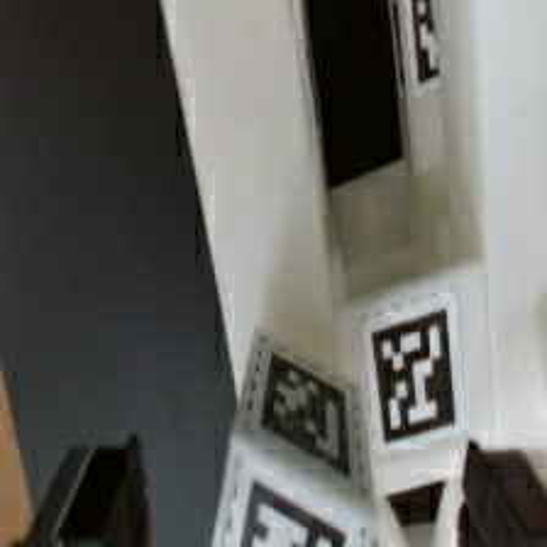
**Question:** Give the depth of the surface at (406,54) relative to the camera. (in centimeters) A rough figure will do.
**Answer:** 15 centimetres.

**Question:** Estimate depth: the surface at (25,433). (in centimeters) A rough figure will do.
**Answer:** 25 centimetres.

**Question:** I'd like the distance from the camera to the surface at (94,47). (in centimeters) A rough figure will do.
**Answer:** 20 centimetres.

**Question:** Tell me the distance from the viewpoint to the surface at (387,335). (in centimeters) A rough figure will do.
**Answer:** 11 centimetres.

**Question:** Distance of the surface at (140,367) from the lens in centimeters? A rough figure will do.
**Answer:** 23 centimetres.

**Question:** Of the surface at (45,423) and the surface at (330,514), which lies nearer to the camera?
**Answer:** The surface at (330,514).

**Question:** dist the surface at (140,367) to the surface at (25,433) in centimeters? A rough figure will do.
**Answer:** 8 centimetres.

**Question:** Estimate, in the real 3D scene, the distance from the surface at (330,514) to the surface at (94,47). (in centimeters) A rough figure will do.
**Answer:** 19 centimetres.

